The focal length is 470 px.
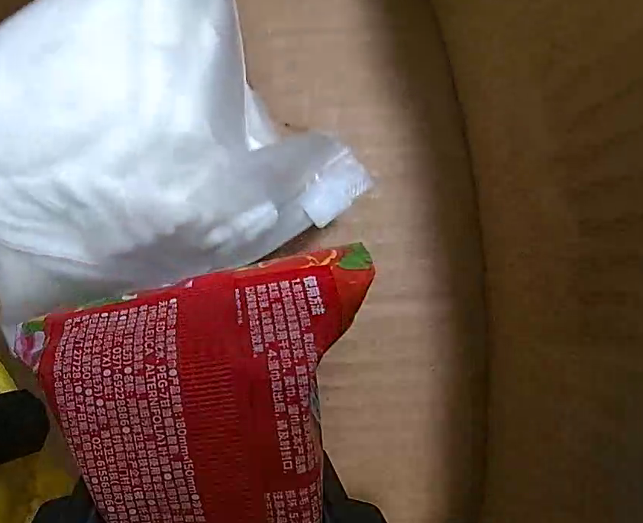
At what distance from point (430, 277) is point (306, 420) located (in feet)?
0.278

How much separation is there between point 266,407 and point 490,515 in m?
0.121

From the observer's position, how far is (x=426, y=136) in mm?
155

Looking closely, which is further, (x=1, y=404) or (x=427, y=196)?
(x=427, y=196)

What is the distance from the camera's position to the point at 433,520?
0.151 m

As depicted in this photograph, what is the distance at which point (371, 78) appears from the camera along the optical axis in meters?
0.154

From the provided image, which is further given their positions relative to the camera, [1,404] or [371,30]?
[371,30]

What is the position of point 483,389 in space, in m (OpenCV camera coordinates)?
(0.058, 0.041, 0.154)

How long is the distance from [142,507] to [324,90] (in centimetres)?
13.4

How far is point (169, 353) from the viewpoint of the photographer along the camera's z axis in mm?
77

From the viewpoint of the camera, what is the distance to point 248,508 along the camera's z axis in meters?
0.077

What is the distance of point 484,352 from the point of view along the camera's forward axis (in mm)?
154

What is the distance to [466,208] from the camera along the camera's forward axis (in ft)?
0.506

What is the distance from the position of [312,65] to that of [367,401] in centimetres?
11.3

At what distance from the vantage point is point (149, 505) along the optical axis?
0.074 metres

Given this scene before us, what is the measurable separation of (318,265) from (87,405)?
50mm

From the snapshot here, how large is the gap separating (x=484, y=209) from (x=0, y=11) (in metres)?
0.182

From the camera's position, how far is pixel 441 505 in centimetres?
15.1

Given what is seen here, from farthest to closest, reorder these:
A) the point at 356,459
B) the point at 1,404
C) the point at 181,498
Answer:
the point at 356,459, the point at 1,404, the point at 181,498

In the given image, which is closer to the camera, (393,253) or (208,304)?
(208,304)

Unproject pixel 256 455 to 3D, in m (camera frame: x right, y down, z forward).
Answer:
(-0.011, 0.034, 0.078)

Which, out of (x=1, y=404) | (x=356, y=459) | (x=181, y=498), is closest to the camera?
(x=181, y=498)

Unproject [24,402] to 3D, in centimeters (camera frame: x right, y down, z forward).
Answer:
(-8.0, 3.7, 10.6)
